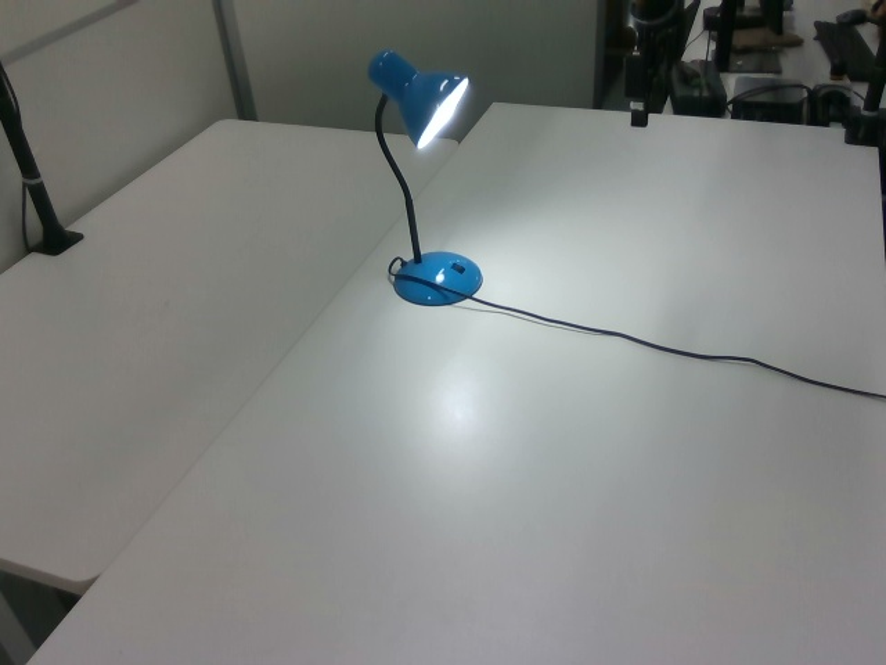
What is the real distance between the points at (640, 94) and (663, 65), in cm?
8.7
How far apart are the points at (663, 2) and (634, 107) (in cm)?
13.1
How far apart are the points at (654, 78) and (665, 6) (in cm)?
8.7
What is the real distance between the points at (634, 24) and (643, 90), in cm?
8.1
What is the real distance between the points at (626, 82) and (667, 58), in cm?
8.9
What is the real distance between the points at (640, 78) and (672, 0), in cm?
9.6
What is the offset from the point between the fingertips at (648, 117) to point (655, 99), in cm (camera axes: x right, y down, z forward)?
1.3, -2.9, 1.6
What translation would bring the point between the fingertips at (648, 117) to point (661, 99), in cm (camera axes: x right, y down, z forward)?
2.0, -2.8, 1.2
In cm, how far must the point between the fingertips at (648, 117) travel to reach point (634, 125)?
3.9
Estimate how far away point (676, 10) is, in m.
1.033
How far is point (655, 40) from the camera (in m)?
1.060
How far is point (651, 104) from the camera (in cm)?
116.1
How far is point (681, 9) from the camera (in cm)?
104.1
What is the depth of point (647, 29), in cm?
104.1
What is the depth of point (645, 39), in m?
1.048
